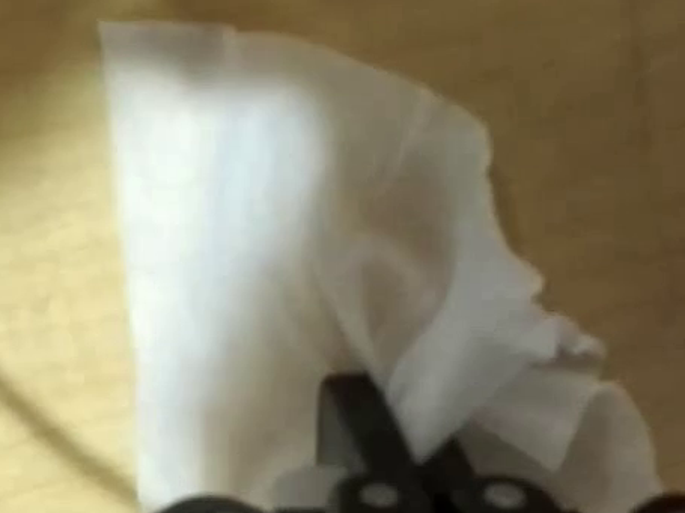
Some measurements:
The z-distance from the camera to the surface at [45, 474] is 0.22 m.
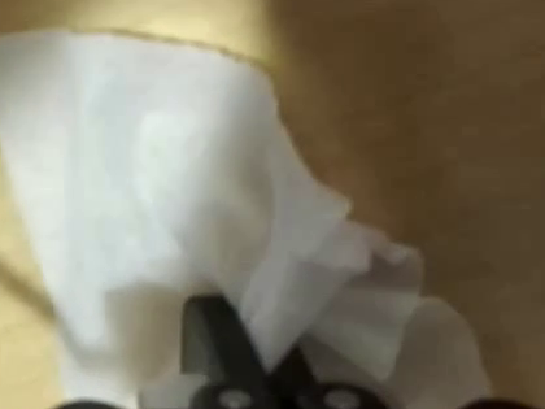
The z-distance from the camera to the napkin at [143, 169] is 0.16 m.
